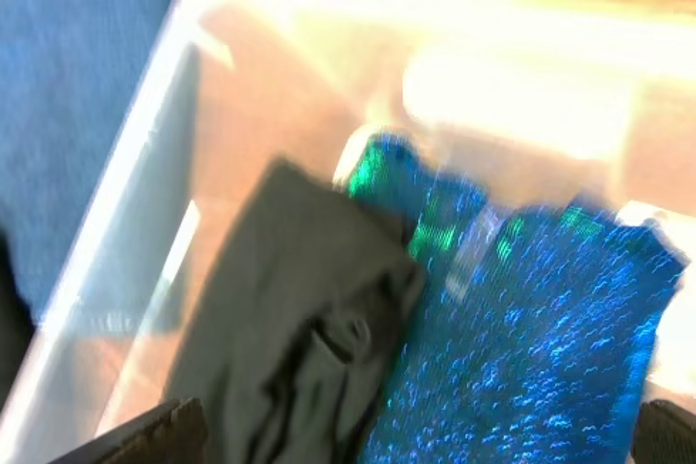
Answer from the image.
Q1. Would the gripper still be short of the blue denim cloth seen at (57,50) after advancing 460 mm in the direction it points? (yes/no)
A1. no

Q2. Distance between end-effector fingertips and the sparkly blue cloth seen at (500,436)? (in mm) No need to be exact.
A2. 114 mm

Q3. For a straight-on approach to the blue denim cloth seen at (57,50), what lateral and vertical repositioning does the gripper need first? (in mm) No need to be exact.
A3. left by 276 mm, up by 68 mm

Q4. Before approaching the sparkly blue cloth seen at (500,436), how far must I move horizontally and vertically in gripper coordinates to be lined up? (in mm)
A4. right by 34 mm, down by 80 mm

